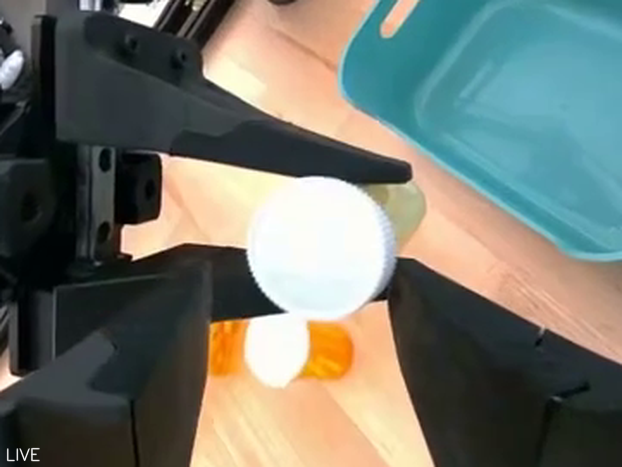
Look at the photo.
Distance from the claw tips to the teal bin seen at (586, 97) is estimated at 29.4cm.
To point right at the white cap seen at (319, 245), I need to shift 0.3cm right and 1.1cm up.
